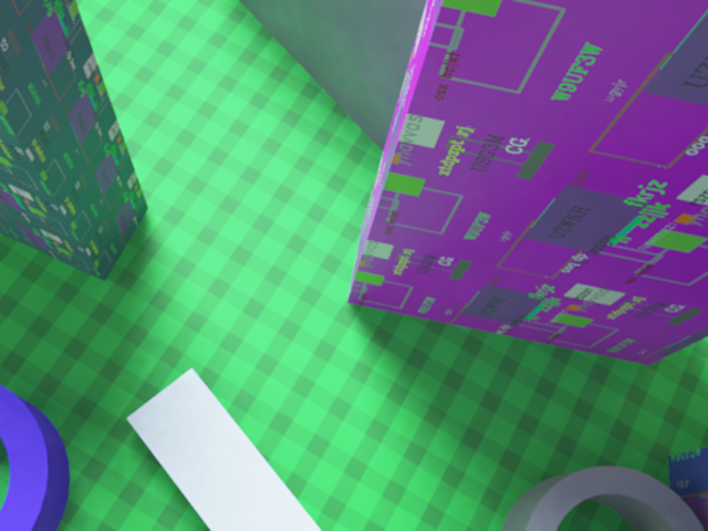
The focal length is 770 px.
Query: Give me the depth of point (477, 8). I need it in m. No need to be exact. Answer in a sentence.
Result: It's 0.22 m away.
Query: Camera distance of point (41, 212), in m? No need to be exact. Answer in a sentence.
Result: It's about 0.40 m away.
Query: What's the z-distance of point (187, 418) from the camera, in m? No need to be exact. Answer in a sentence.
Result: I'd say 0.43 m.
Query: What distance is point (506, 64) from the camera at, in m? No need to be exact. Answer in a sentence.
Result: It's about 0.24 m away.
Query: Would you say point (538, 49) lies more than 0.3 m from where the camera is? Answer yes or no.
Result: No.
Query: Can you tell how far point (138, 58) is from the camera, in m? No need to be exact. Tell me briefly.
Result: Looks like 0.54 m.
